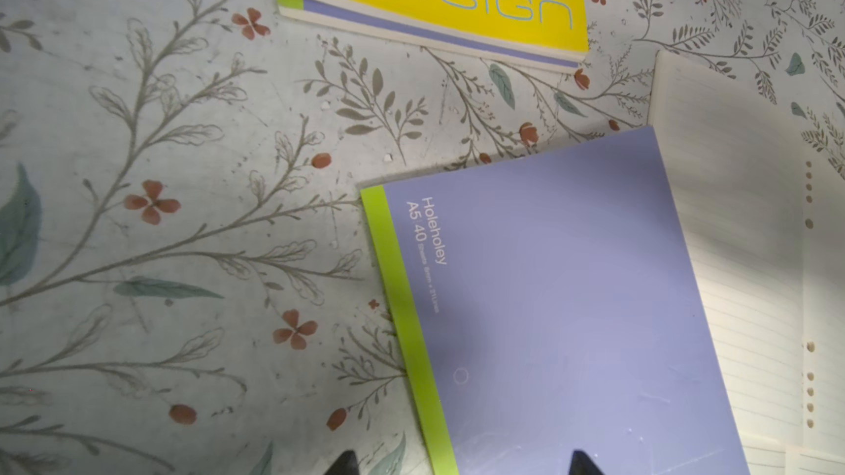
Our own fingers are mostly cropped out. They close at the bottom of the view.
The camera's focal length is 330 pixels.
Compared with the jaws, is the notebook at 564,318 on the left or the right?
right
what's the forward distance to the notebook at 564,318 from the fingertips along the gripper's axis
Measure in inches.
3.0 in
